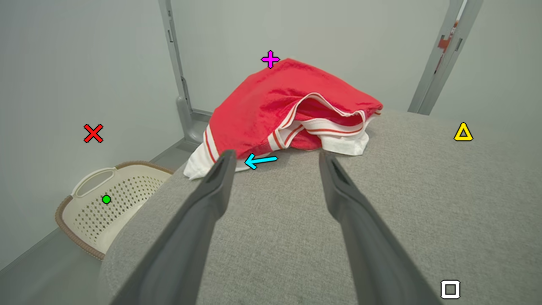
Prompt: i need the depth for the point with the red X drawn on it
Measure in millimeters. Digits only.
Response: 525

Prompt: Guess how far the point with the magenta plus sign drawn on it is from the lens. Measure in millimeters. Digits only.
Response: 803

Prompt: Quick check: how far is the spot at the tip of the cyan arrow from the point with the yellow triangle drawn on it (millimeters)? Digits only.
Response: 399

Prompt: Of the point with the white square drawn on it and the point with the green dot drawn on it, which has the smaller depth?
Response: point with the white square drawn on it

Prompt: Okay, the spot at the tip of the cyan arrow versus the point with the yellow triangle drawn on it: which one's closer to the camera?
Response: spot at the tip of the cyan arrow

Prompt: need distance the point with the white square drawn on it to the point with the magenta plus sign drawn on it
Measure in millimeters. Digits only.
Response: 801

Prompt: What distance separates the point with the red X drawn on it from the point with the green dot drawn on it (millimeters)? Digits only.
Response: 212

